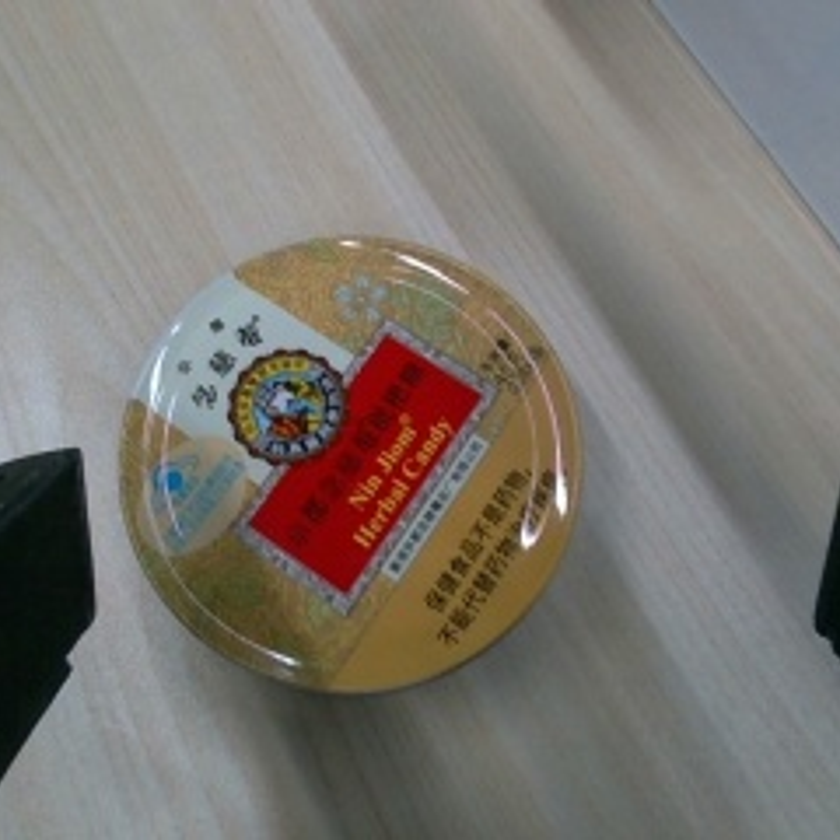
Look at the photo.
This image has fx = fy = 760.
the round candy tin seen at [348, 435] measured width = 0.068 metres
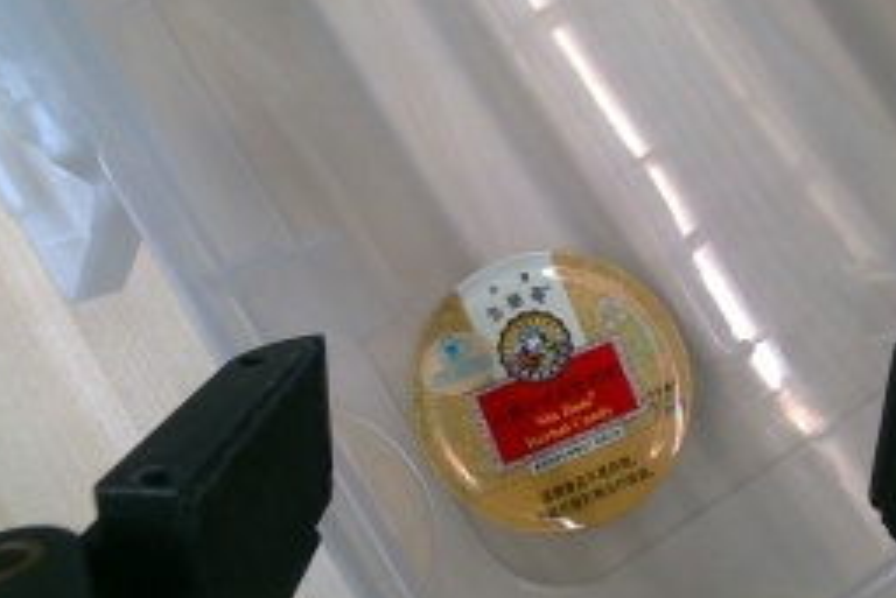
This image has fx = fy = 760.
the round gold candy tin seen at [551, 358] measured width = 0.068 metres
